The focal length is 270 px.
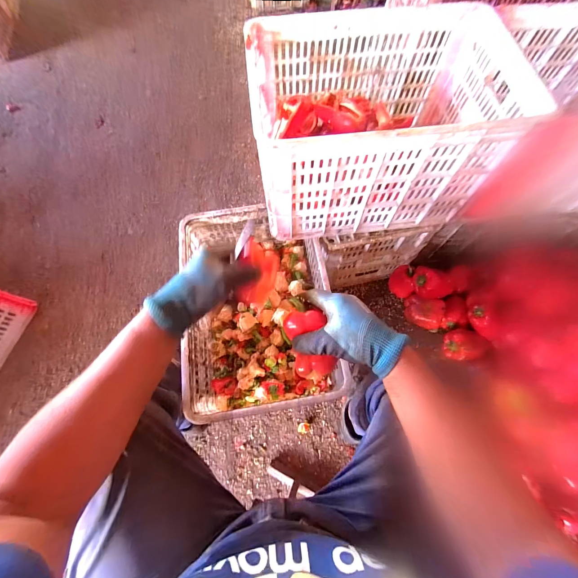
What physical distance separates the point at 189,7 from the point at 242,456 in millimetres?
2307

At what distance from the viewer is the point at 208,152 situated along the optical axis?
3.868 ft

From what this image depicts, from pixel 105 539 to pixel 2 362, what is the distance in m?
0.883

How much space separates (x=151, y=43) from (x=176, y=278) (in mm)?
1825

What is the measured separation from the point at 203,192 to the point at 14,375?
86.4 centimetres

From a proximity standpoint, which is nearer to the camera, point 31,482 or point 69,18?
point 31,482

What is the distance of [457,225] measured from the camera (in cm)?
77.6

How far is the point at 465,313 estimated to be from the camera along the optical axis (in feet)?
2.730

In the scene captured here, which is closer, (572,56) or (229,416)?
(229,416)

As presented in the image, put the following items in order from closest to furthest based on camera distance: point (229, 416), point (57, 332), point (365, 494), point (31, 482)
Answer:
point (31, 482) < point (365, 494) < point (229, 416) < point (57, 332)

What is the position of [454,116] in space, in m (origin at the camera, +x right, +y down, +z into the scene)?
(0.418, -0.435, 0.687)

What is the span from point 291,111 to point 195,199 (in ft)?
1.855

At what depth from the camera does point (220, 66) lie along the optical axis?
1.388 meters

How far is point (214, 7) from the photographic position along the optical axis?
1.574 m

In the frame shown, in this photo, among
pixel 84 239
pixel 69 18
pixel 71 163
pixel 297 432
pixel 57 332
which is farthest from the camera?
pixel 69 18

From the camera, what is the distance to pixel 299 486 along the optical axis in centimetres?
70.8

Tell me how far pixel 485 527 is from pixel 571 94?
3.676ft

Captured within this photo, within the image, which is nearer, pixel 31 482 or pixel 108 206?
pixel 31 482

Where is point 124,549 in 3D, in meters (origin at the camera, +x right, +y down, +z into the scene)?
(-0.192, 0.305, 0.316)

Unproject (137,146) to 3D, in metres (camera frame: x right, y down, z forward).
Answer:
(-0.656, -0.618, 1.195)

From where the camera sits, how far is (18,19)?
1.537m

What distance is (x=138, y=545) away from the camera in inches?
12.72

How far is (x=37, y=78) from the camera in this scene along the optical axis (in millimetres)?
1380
